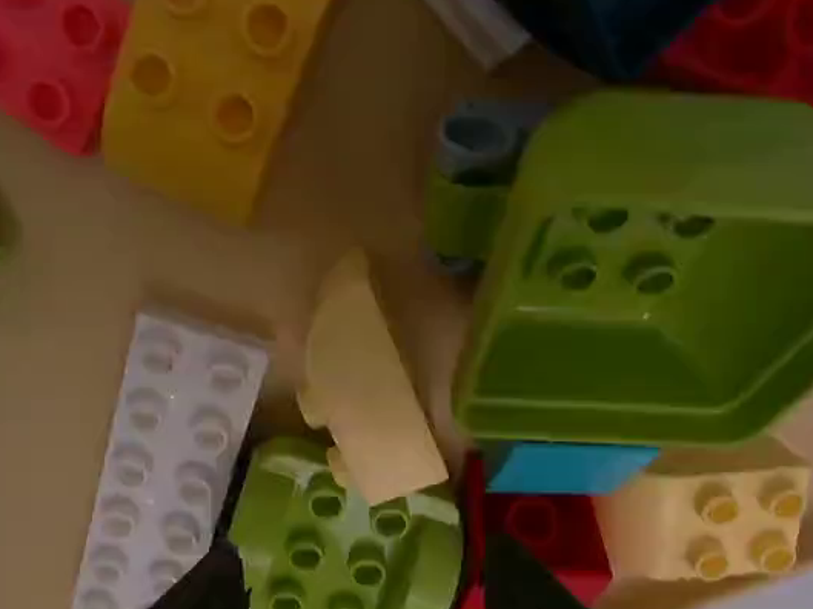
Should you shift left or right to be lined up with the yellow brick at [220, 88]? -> Left
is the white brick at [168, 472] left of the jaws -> Yes
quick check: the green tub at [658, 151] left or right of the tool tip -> Right
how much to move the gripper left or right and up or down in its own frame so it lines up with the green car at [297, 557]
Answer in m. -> Left 0.017m; down 0.037m
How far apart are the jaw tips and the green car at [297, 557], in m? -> 0.057m
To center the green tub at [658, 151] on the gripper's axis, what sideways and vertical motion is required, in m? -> Right 0.041m; up 0.062m
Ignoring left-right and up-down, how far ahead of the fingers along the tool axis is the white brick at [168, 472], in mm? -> 54mm
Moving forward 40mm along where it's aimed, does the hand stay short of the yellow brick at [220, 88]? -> Yes
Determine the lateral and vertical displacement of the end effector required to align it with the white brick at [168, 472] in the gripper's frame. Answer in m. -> Left 0.050m; down 0.021m
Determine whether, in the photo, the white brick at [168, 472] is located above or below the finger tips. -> Above
